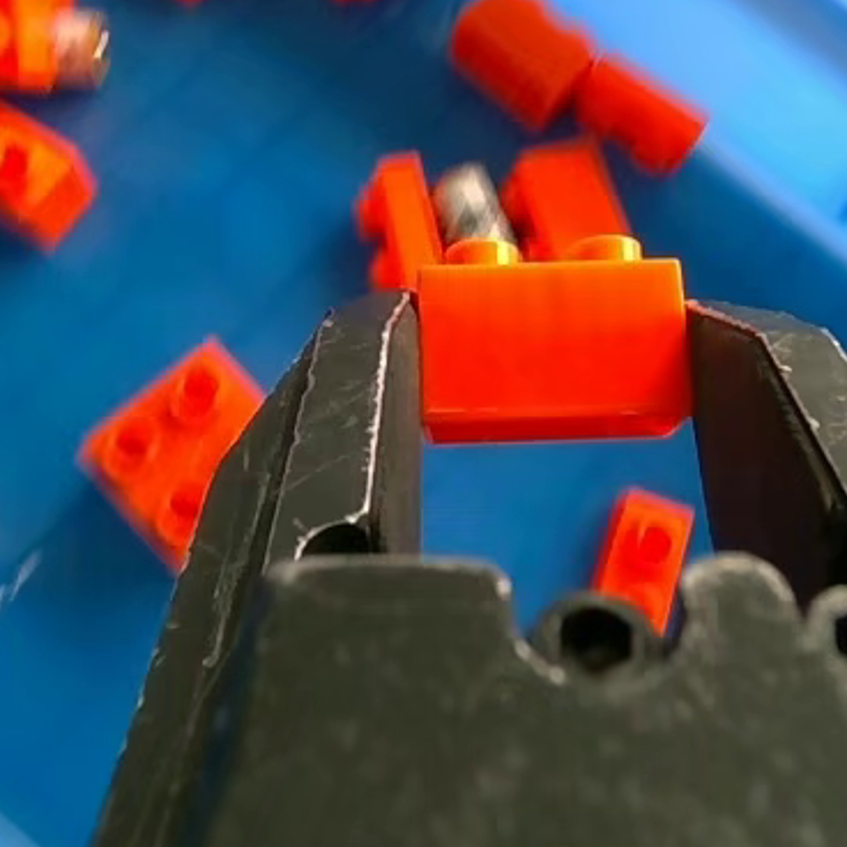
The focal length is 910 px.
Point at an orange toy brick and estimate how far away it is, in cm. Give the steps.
Position in the image: (157, 454)
Edge pixels: (123, 510), (258, 392)
Size in pixels = sqrt((258 - 123)^2 + (510 - 392)^2) = 179 px
Actual size ≈ 3.0 cm
Distance from the camera = focal length * actual size / size in pixels = 910 * 3.0 / 179 = 15.3 cm
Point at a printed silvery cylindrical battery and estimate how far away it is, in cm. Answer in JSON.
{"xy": [463, 196], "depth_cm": 19.0}
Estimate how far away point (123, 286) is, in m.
0.183
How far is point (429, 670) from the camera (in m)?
0.053
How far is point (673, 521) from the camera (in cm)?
17.1
